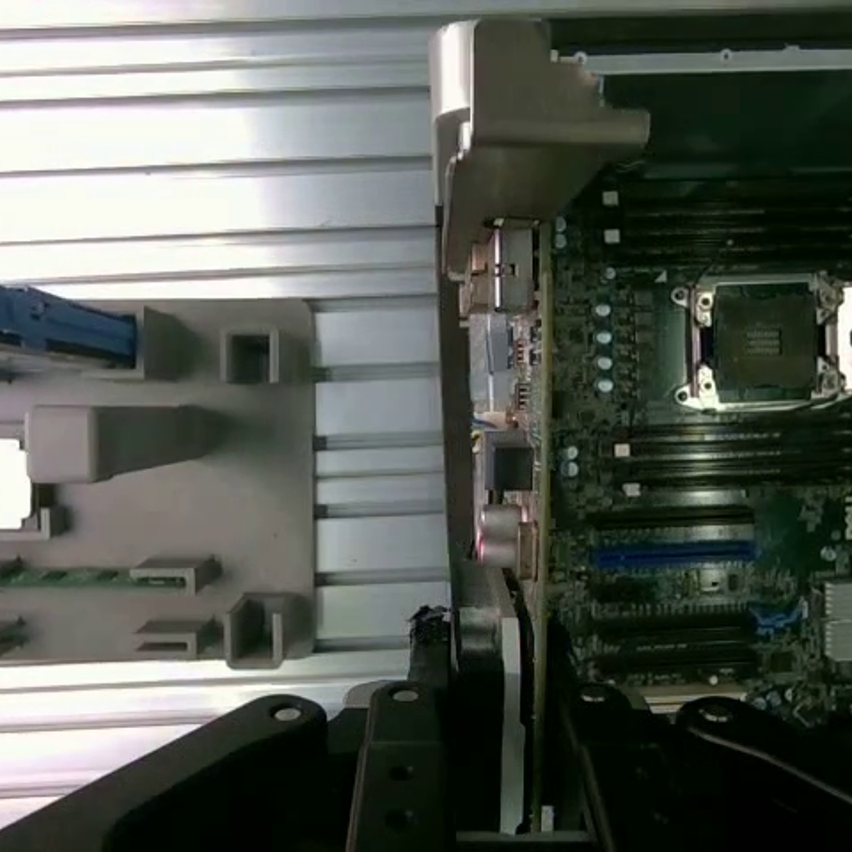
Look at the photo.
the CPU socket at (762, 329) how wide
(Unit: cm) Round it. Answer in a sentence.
The span of the CPU socket at (762, 329) from edge to edge is 8 centimetres.
